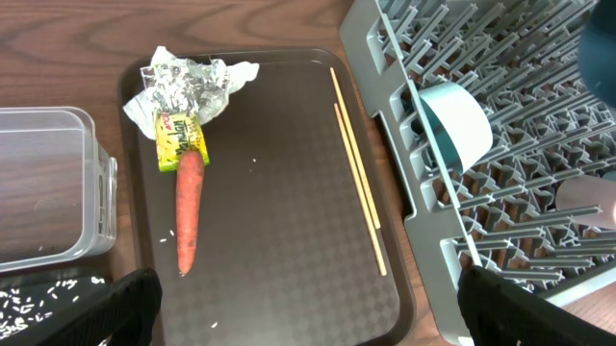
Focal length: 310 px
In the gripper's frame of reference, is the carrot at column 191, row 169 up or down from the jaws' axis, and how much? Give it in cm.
7.7 centimeters down

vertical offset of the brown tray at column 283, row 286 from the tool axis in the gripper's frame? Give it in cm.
20.6 centimeters down

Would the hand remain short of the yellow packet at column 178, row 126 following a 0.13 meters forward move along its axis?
yes

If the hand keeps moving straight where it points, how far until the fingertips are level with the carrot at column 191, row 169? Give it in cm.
24.2 centimeters

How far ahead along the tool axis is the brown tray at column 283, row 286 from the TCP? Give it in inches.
7.7 inches

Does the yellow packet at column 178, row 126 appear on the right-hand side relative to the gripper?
no

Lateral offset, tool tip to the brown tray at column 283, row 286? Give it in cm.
3.1 centimeters to the left

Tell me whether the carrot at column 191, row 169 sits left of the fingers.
yes

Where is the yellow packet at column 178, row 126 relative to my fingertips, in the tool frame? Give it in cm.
15.5 centimeters to the left; 4.0 centimeters down; 28.2 centimeters forward

